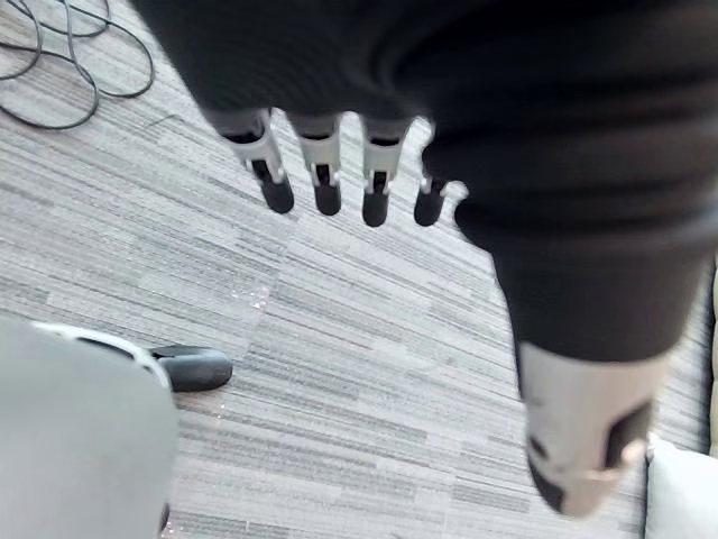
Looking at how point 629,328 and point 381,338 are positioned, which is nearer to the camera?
point 629,328

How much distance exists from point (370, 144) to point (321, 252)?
0.51 metres

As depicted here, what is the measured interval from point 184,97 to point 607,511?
1.27 metres

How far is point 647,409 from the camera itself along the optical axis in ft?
0.25

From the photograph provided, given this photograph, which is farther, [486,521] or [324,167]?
[486,521]

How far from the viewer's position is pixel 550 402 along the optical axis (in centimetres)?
8.2

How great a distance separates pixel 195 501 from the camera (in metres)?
0.51

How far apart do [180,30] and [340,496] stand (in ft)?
2.25

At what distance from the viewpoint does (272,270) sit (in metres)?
0.61

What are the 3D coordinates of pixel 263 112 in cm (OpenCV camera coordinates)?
(-2.6, -4.1, 8.3)

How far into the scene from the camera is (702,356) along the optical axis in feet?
3.44

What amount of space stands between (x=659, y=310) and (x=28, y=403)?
0.25 metres

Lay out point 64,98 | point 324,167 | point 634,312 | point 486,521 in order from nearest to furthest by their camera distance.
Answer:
point 634,312 < point 324,167 < point 64,98 < point 486,521

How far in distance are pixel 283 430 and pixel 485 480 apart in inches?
17.32

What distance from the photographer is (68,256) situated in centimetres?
49.7

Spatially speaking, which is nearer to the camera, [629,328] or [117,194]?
[629,328]

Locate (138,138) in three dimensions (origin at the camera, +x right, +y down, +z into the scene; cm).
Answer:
(-37.2, -22.9, 55.1)

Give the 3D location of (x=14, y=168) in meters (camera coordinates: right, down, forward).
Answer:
(-0.511, -0.160, 0.484)

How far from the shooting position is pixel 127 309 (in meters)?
0.52

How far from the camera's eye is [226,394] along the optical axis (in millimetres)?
552

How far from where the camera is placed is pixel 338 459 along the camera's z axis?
60.3 cm

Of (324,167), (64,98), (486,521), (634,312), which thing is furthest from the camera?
(486,521)

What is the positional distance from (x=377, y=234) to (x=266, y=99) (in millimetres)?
633
